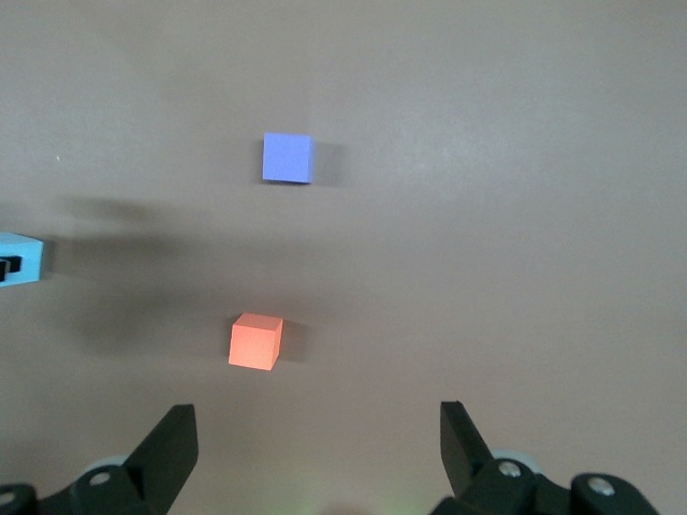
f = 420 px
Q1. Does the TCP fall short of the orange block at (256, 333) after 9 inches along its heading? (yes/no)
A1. Yes

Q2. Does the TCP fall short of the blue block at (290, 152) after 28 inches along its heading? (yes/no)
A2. No

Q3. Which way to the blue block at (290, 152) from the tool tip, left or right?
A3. Should be left.

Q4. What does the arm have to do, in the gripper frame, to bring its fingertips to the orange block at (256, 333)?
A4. Move the gripper 11.3 centimeters left, 9.4 centimeters down and 41.8 centimeters forward.

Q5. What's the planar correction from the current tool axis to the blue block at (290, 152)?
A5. To line the gripper up with the blue block at (290, 152) in its own frame, it should move 5.8 centimeters left and 15.4 centimeters up.

